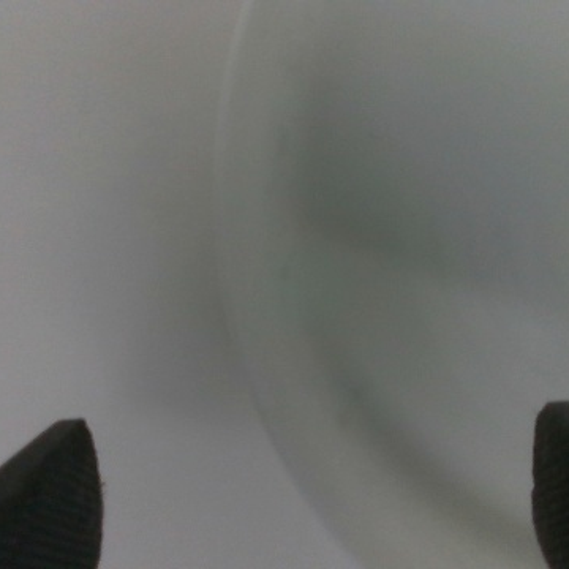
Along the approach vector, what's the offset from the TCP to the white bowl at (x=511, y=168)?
4.7 cm
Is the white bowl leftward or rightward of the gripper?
right
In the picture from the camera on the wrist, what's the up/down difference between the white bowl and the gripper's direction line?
up by 3.8 cm
